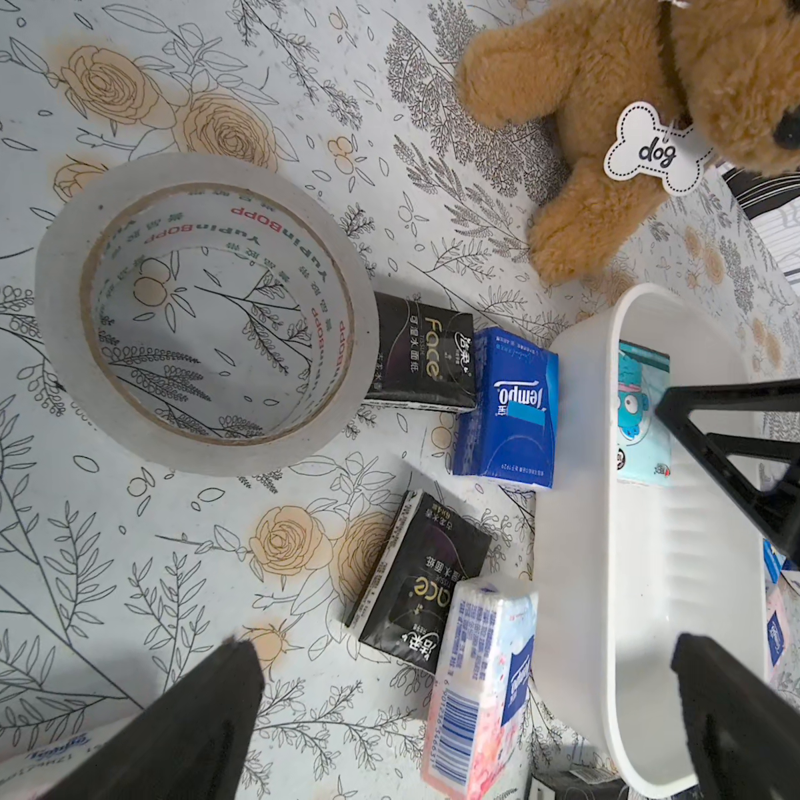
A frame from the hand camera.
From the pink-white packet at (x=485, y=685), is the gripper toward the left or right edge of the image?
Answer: Left
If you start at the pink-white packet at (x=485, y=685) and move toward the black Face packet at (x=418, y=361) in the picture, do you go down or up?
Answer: Up
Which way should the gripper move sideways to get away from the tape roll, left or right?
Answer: Right
